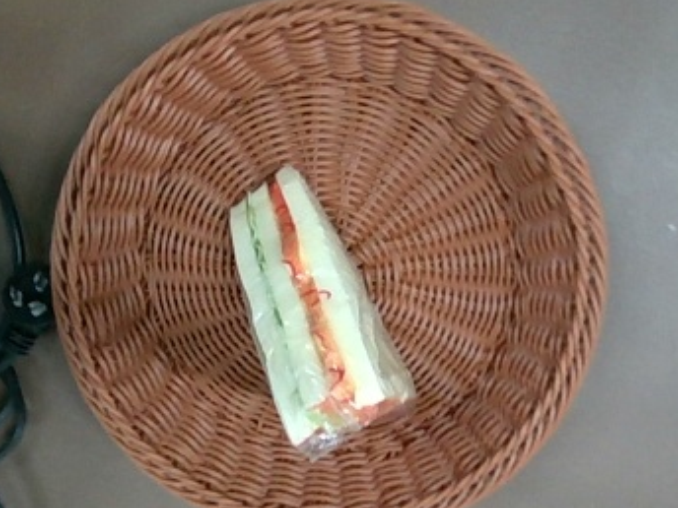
What is the distance between the basket located at column 466, row 264 and the sandwich located at column 312, row 321, measured point to point in centimeters? Answer: Around 11.7 cm.
the depth at the basket located at column 466, row 264 in centimeters? Answer: Roughly 43.7 cm from the viewpoint.
Depth-wise, which is further back, the point at column 363, row 345 or the point at column 18, row 20? Answer: It's the point at column 18, row 20.
How far from the camera would you say the point at column 485, row 483 is in centimeters? Answer: It's about 41.3 cm away.
Is the sandwich located at column 312, row 321 more in the foreground than the point at column 182, row 209? Answer yes or no. Answer: yes
What is the depth value of the point at column 515, row 444 in centimeters? Answer: Around 40.6 cm.
What's the distance to the point at column 548, row 54 from the camera position in centimeters? Answer: The camera is 43.8 cm from the point at column 548, row 54.
